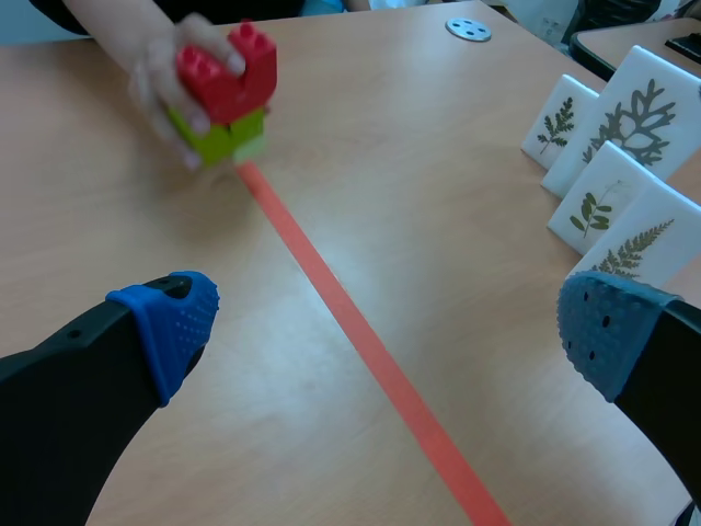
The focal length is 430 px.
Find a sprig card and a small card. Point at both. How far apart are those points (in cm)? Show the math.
Sprig card: pixel (601, 199), depth ≈ 37.6 cm
Small card: pixel (561, 122), depth ≈ 45.2 cm
Difference in the image plane ≈ 9.5 cm
Depth difference = 45.2 - 37.6 = 7.6 cm
Total distance = √(difference in the image plane² + depth difference²) = √(9.5² + 7.6²) = 12.2 cm
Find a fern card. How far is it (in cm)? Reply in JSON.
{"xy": [646, 242], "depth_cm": 32.0}
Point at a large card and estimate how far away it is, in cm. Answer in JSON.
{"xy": [641, 115], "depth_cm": 36.9}
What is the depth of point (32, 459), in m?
0.06
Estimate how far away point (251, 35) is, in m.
0.30
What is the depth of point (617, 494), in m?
0.27
